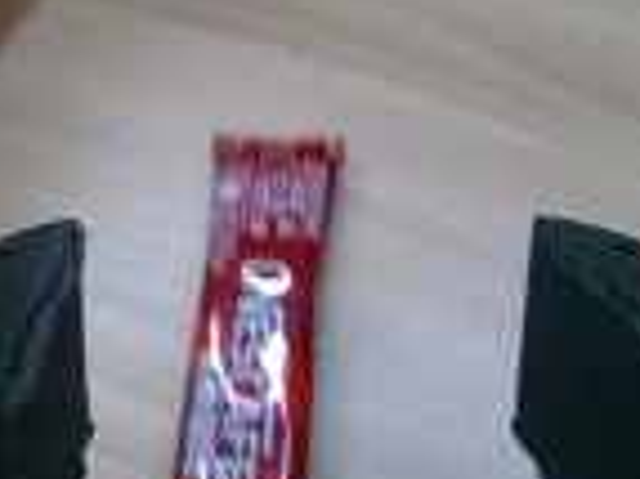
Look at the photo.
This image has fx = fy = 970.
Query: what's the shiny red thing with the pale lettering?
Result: a Nescafe coffee stick sachet
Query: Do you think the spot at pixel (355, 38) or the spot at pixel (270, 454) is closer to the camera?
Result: The spot at pixel (270, 454).
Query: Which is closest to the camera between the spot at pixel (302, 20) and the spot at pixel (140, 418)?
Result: The spot at pixel (140, 418).
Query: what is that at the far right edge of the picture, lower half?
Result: It looks like one of the gripper's fingers.
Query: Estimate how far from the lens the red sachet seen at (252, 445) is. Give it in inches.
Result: Around 6.2 inches.
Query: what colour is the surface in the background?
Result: light beige
